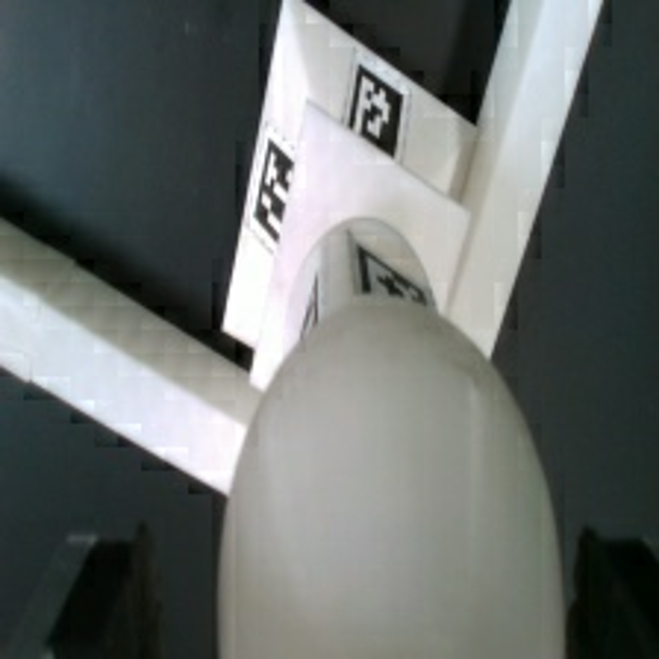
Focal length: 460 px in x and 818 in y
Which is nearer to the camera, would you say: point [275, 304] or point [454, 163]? point [275, 304]
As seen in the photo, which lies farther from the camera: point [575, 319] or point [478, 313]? point [575, 319]
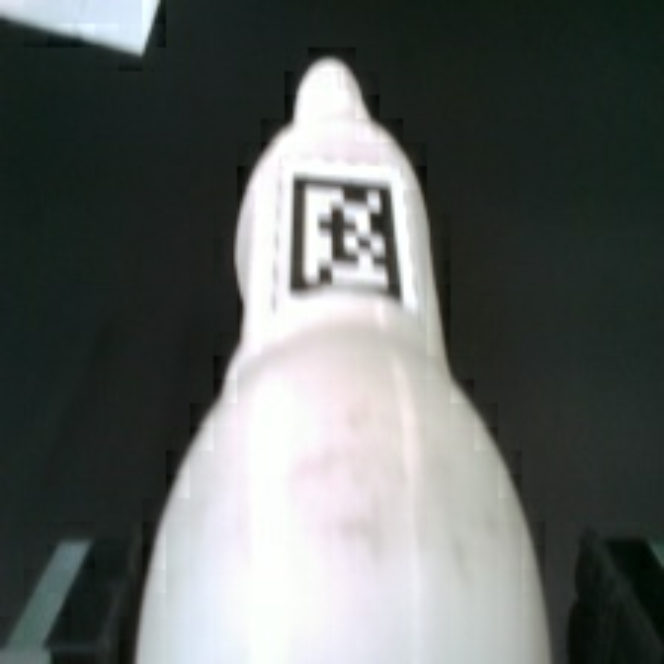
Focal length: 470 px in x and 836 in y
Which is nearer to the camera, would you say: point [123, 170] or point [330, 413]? point [330, 413]
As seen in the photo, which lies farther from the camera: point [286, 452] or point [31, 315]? point [31, 315]
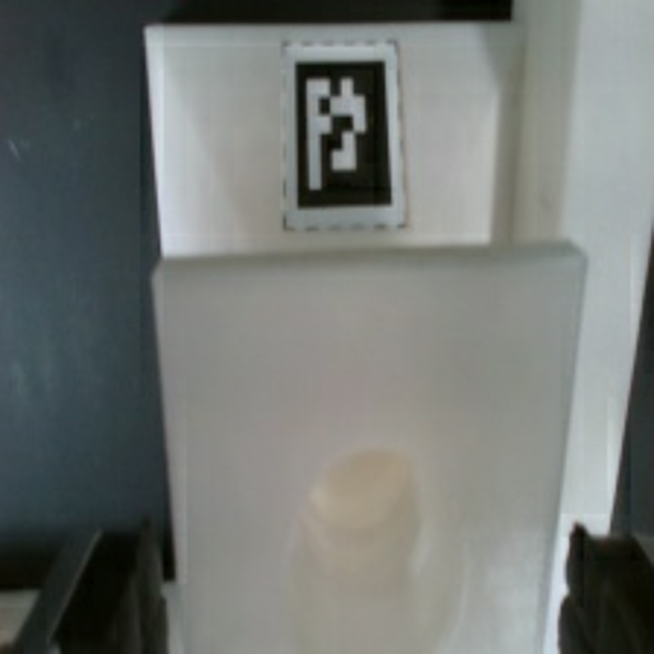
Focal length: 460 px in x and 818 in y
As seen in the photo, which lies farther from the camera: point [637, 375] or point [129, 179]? point [637, 375]
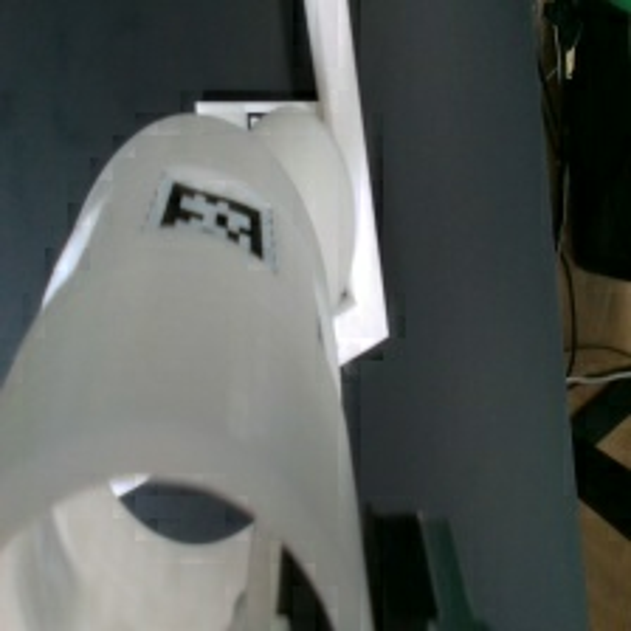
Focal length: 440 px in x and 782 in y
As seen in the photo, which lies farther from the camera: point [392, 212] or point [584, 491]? point [584, 491]
